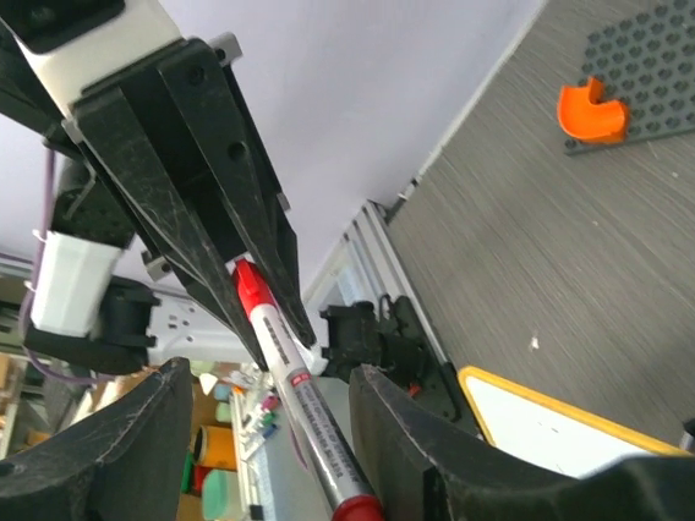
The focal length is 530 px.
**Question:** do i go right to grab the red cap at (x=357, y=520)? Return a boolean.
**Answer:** true

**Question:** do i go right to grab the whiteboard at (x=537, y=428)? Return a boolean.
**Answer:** true

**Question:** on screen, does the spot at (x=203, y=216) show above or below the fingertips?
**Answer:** The spot at (x=203, y=216) appears above the fingertips in the photo.

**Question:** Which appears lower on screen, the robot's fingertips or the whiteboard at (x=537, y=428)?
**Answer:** In the picture, the whiteboard at (x=537, y=428) appears lower than the robot's fingertips.

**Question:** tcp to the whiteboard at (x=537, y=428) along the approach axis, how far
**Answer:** 6.4 centimeters ahead.

